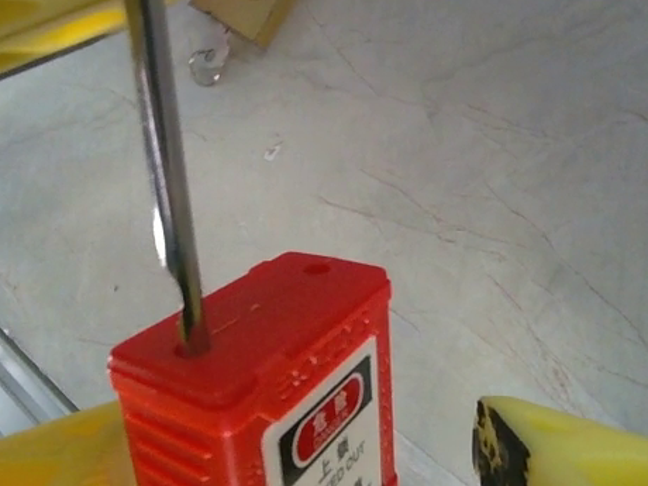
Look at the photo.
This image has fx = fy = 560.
Point (526, 248) is at a depth of 20.1 cm.
The distance separating point (572, 57) and point (564, 54) is roughly 0.3 cm.
The range from the camera to point (572, 57) is 19.9 cm.
As the crow flies, point (526, 248) to point (450, 133) is 5.2 cm.
In the comparison between point (564, 54) and point (348, 148), the closer to the camera is point (564, 54).
Measured from the camera, point (450, 133) is 21.5 cm away.
The estimated distance from point (412, 65) to point (348, 148) is 4.2 cm.
